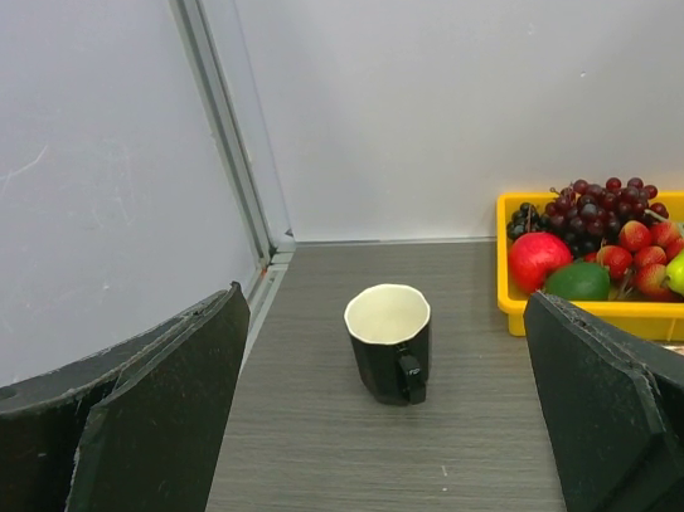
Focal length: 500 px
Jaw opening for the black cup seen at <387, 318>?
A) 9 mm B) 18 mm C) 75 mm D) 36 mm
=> C
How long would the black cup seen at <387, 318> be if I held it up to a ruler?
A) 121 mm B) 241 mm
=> A
